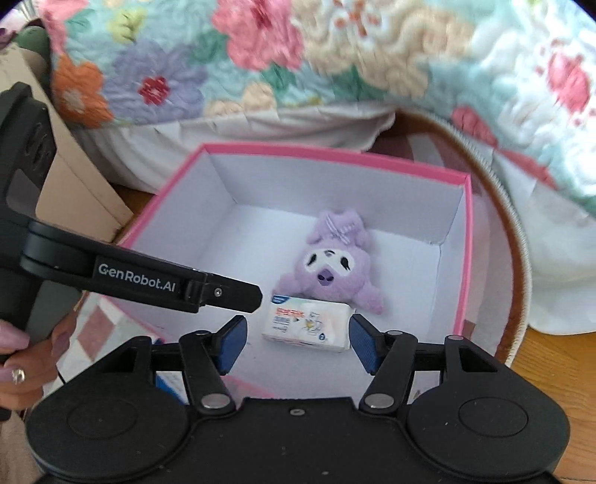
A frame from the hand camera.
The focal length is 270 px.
Depth to the spot at (443, 359), please.
[A] 27 mm
[B] 75 mm
[C] 45 mm
[D] 124 mm
=> [B] 75 mm
Depth to the spot at (228, 240), please.
[A] 345 mm
[B] 142 mm
[C] 222 mm
=> [A] 345 mm
Depth to the spot at (441, 59), please.
[A] 201 mm
[B] 127 mm
=> [B] 127 mm
Depth to the spot at (134, 74), please.
[A] 141 mm
[B] 263 mm
=> [B] 263 mm
